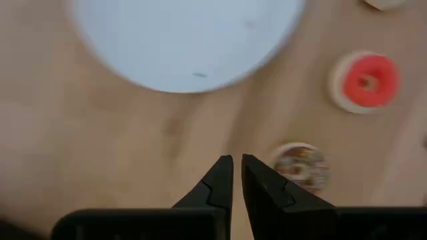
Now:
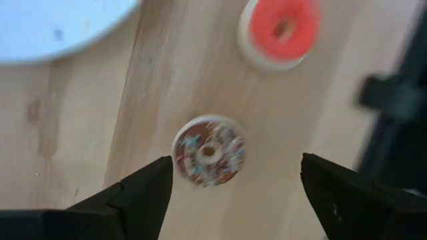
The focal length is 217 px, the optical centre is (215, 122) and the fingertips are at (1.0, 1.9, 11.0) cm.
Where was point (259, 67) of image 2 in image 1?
[343, 109]
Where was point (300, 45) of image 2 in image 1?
[381, 98]
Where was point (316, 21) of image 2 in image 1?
[396, 82]
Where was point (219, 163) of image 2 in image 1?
[306, 180]
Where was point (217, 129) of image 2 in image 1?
[307, 155]
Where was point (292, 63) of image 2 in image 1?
[372, 110]
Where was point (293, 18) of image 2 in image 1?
[377, 78]
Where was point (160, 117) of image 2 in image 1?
[259, 140]
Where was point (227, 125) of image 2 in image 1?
[315, 153]
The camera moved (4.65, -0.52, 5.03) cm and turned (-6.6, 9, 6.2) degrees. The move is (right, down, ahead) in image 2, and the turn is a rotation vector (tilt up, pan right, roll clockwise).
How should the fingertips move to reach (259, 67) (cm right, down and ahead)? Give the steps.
Match in image 1: (343, 109)
Lens distortion: small
With the camera's turn undone = (343, 109) rotated by (6.6, -9, -6.2) degrees = (299, 74)
Disparity in x = 299 - 259 = 40 px
Pixels from centre = 299 - 215 = 84 px
Depth = (focal length * move right - pixels from centre * move ahead) / disparity = (217 * 4.65 - 84 * 5.03) / 40 = (1009.05 - 422.52) / 40 = 586.53 / 40 = 14.7 cm
Right of the camera = (x - centre x) * depth / focal length = (259 - 215) * 14.7 / 217 = 3.0 cm
Down from the camera = (y - centre y) * depth / focal length = (67 - 122) * 14.7 / 217 = -3.7 cm
From the fingertips = (right, down, depth) - fingertips = (3.0, -3.7, 14.7) - (1.0, 1.9, 11.0) = (2.0, -5.6, 3.7) cm
Is that point where the fingertips would close? no
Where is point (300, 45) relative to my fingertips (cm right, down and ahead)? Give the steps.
Match in image 1: (381, 98)
Lens distortion: small, but the shift is too small to rely on once the turn is undone
Depth ≈ 12.6 cm
Right of the camera = (x - centre x) * depth / focal length = (300 - 215) * 12.6 / 217 = 4.9 cm
Down from the camera = (y - centre y) * depth / focal length = (45 - 122) * 12.6 / 217 = -4.5 cm
From the fingertips = (right, down, depth) - fingertips = (4.9, -4.5, 12.6) - (1.0, 1.9, 11.0) = (3.9, -6.4, 1.6) cm
Is that point where the fingertips would close? no
